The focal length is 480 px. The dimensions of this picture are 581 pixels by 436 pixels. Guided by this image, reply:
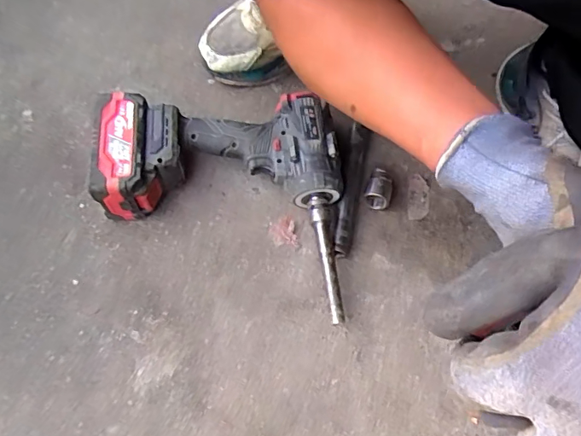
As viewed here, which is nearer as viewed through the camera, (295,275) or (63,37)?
(295,275)

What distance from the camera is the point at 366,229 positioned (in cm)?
51.8

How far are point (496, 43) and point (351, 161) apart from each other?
0.891 ft

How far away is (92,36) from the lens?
57.0 cm

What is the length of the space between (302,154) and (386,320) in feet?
0.612

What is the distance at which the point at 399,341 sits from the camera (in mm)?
472

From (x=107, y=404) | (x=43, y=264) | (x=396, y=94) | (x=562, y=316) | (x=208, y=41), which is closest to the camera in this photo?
(x=562, y=316)

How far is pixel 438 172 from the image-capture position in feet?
0.935

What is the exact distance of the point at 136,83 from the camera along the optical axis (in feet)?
1.828

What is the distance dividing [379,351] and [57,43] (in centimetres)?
49.7

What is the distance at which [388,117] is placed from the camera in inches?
12.23

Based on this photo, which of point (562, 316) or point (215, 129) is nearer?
point (562, 316)

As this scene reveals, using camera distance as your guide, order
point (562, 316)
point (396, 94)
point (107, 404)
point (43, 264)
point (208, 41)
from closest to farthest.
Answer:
point (562, 316) < point (396, 94) < point (107, 404) < point (43, 264) < point (208, 41)

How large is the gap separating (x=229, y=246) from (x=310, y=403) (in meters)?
0.174

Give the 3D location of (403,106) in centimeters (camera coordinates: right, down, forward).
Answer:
(7.1, -7.1, 30.2)

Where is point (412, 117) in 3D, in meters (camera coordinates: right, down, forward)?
(0.076, -0.063, 0.298)

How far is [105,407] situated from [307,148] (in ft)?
1.012

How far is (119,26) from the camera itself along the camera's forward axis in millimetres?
581

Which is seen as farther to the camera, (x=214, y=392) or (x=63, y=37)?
(x=63, y=37)

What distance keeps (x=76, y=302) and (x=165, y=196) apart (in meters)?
0.136

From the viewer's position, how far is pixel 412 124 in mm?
298

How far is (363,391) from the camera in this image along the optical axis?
1.487 ft

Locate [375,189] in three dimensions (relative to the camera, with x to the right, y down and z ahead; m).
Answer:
(0.091, -0.030, 0.511)
